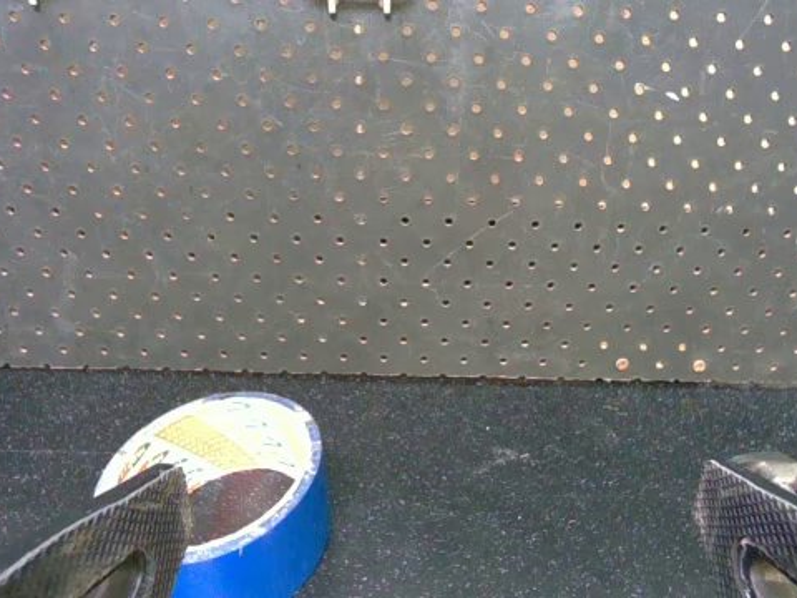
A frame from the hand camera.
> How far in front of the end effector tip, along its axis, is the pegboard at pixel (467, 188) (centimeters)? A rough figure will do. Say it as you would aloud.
twenty-three centimetres
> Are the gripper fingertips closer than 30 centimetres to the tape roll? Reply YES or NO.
YES
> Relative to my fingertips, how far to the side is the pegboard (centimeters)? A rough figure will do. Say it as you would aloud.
right one centimetre
